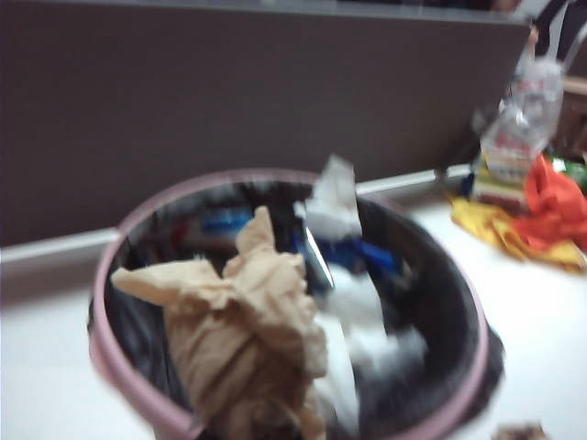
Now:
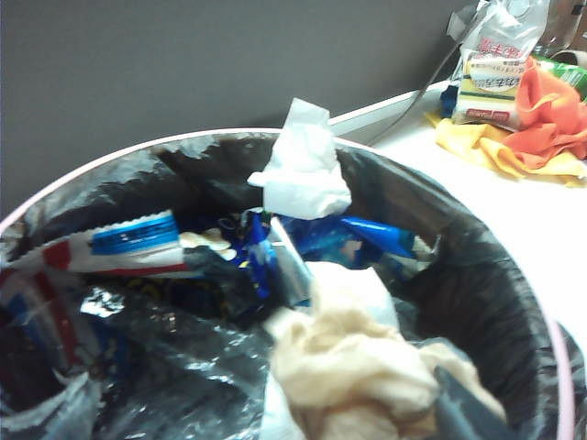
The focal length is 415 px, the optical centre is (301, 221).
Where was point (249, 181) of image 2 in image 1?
[294, 209]
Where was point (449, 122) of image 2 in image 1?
[466, 203]
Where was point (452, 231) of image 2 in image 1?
[429, 263]
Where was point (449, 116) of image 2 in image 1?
[467, 199]
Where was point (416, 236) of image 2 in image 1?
[404, 263]
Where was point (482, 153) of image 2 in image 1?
[492, 232]
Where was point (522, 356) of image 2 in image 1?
[460, 340]
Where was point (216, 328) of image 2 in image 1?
hidden
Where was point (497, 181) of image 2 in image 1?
[503, 259]
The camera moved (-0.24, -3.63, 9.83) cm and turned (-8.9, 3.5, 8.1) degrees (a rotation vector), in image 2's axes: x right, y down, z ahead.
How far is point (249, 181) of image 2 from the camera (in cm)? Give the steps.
Same point in image 1: (294, 209)
Lens distortion: small
With the camera's turn undone = (294, 209) rotated by (8.9, -3.5, -8.1) degrees = (262, 147)
Shift in y = 147 - 181 = -34 px
Pixels from centre = 147 - 221 = -74 px
Depth = (focal length * move down - pixels from centre * move ahead) / shift = (415 * (-3.63) - (-74) * 9.83) / (-34) = (-1506.45 - (-727.42)) / (-34) = -779.03 / (-34) = 22.9 cm
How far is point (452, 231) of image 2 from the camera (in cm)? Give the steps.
Same point in image 1: (429, 263)
Lens distortion: small
With the camera's turn undone = (429, 263) rotated by (8.9, -3.5, -8.1) degrees = (402, 182)
Shift in x = 402 - 452 = -50 px
Pixels from centre = 402 - 301 = 101 px
Depth = (focal length * move right - pixels from centre * move ahead) / shift = (415 * (-0.24) - 101 * 9.83) / (-50) = (-99.6 - 992.83) / (-50) = -1092.43 / (-50) = 21.8 cm
